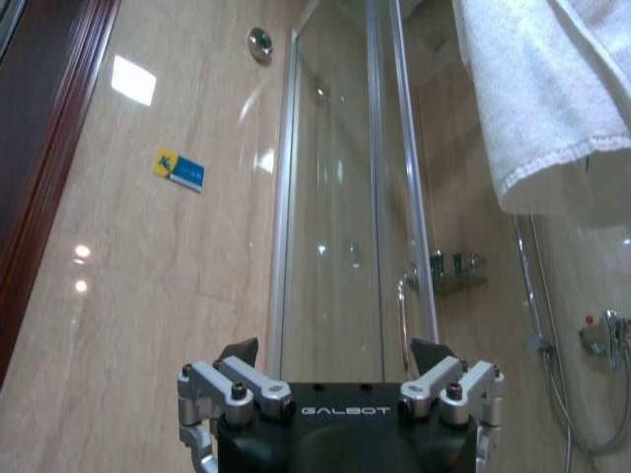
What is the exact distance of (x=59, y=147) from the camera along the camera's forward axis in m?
0.684

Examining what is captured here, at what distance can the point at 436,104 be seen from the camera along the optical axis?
1700 mm

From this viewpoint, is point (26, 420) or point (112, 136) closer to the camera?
point (26, 420)

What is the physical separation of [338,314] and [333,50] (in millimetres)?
645

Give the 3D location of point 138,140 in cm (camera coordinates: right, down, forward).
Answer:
(-44.6, -18.8, 80.4)

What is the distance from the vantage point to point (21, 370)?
0.578 meters

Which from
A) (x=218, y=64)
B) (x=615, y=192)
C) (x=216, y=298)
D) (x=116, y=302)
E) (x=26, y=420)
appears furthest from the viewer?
(x=218, y=64)

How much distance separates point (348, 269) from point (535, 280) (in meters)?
0.803

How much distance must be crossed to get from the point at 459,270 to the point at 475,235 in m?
0.131

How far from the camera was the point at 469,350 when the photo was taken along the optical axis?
1287 millimetres

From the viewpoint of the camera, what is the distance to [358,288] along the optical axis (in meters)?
0.679

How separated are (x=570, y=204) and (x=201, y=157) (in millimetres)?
823

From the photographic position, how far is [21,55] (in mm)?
768

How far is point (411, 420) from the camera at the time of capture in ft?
0.384

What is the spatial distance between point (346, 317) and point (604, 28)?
0.534 meters

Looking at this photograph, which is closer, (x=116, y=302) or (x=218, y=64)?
(x=116, y=302)

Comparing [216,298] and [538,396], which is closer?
[216,298]

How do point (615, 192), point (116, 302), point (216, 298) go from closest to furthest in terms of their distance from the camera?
point (615, 192) < point (116, 302) < point (216, 298)

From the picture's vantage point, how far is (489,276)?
1287mm

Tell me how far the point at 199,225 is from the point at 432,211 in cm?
113.6

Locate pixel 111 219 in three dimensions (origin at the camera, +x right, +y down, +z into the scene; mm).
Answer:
(-462, -36, 724)

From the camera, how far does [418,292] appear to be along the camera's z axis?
0.564 metres

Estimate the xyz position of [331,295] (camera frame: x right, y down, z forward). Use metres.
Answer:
(0.035, 0.094, 0.745)
